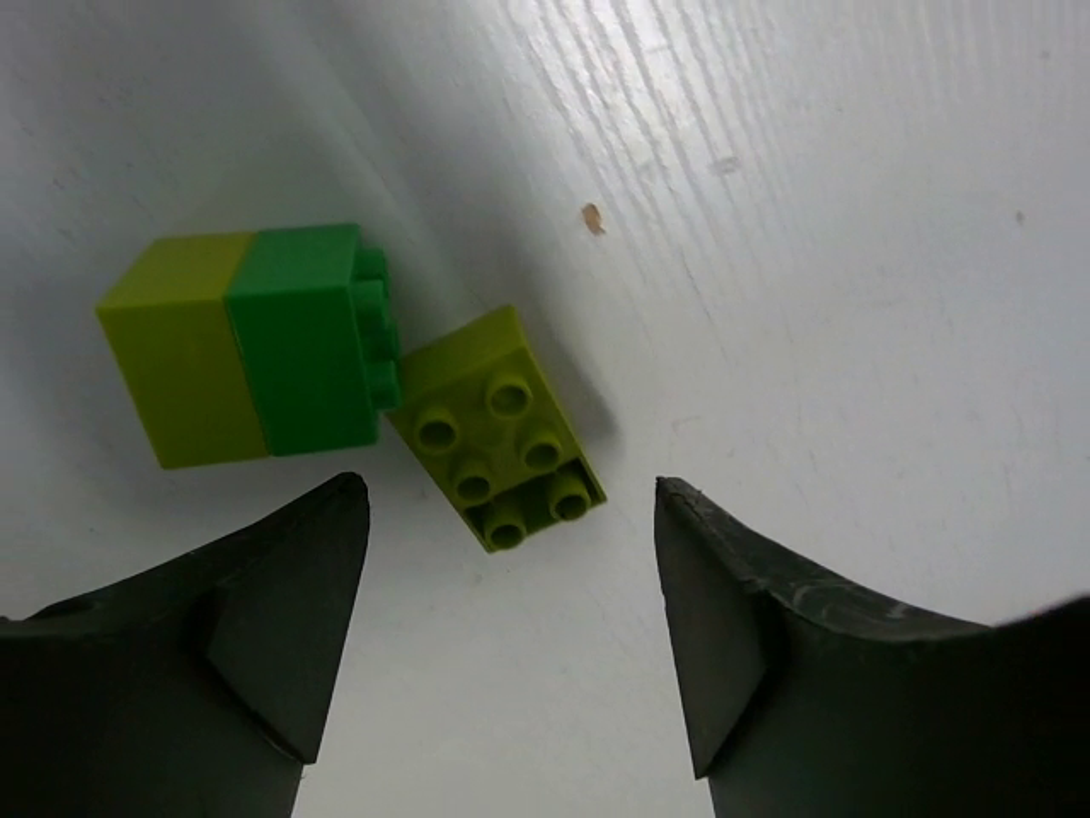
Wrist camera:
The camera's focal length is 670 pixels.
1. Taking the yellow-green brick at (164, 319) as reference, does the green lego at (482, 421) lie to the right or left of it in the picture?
right
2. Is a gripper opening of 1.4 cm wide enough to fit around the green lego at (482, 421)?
no
